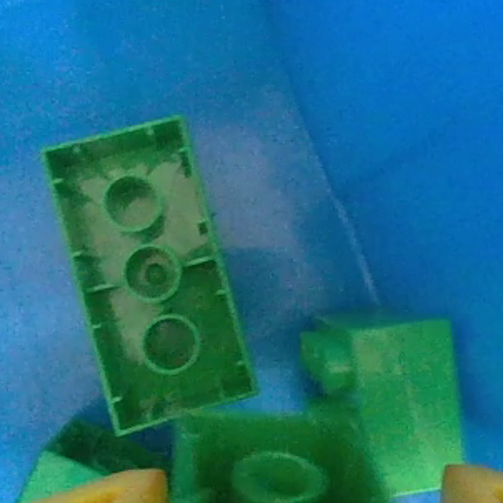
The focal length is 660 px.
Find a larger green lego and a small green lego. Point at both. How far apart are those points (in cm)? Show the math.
Larger green lego: at (160, 312), depth ≈ 14.0 cm
Small green lego: at (387, 365), depth ≈ 12.4 cm
Offset across the image ≈ 4.7 cm
Depth offset = 14.0 − 12.4 = 1.6 cm
Distance = √(offset across the image² + depth offset²) = √(4.7² + 1.6²) = 5.0 cm
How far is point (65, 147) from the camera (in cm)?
13.5
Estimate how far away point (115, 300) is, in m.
0.14
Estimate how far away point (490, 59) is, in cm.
8.4
